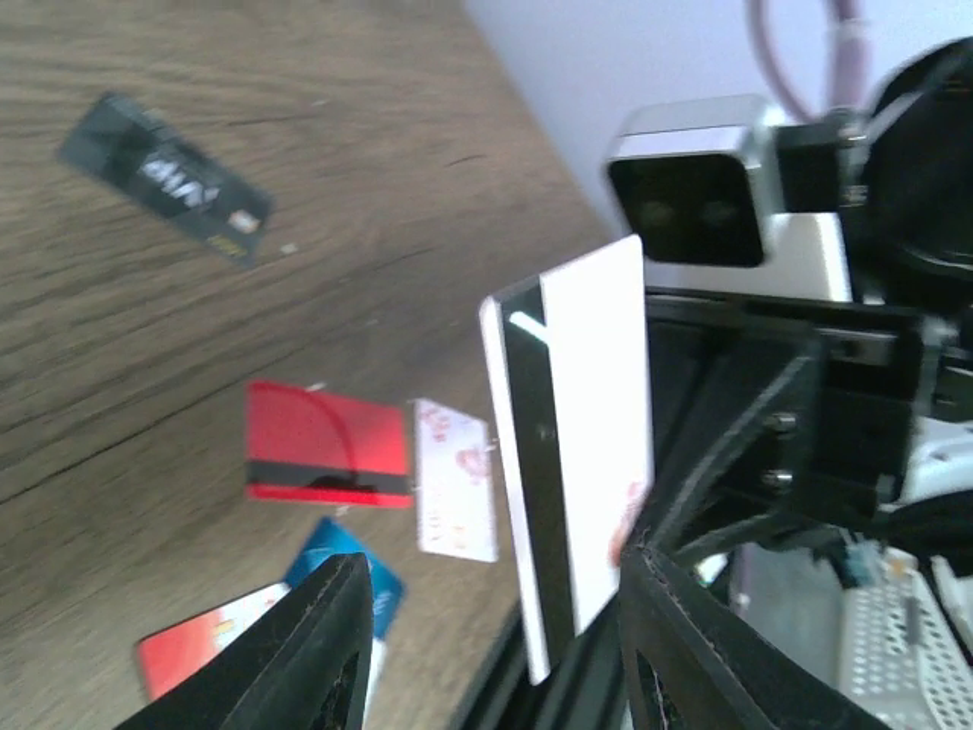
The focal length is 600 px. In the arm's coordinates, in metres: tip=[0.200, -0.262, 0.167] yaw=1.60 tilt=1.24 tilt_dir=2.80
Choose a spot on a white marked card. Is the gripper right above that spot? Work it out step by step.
White marked card: at (453, 479)
Going straight down, the gripper lands at: (129, 699)
Error right in the image ≈ 0.131 m
Error up in the image ≈ 0.121 m
Image right, in the arm's axes = (cos(yaw), sin(yaw)) = (cos(1.60), sin(1.60)) = (-0.029, 1.000)
Image up, in the arm's axes = (-sin(yaw), cos(yaw)) = (-1.000, -0.029)
Move = error right × image right + error up × image up = 0.131 × (-0.029, 1.000) + 0.121 × (-1.000, -0.029) = (-0.125, 0.127) m
Goal = tip + move = (0.200, -0.262) + (-0.125, 0.127) = (0.075, -0.135) m
Distance to move = √((-0.125)² + 0.127²) = 0.178 m
Lined up (within 0.02 m)? 0.178 ≥ 0.02, so no
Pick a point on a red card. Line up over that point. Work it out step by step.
Red card: at (327, 444)
Going straight down, the gripper lands at: (129, 699)
Error right in the image ≈ 0.051 m
Error up in the image ≈ 0.111 m
Image right, in the arm's axes = (cos(yaw), sin(yaw)) = (cos(1.60), sin(1.60)) = (-0.029, 1.000)
Image up, in the arm's axes = (-sin(yaw), cos(yaw)) = (-1.000, -0.029)
Move = error right × image right + error up × image up = 0.051 × (-0.029, 1.000) + 0.111 × (-1.000, -0.029) = (-0.112, 0.048) m
Goal = tip + move = (0.200, -0.262) + (-0.112, 0.048) = (0.088, -0.214) m
Distance to move = √((-0.112)² + 0.048²) = 0.122 m
Lined up to begin with (within 0.02 m)? 0.122 ≥ 0.02, so no
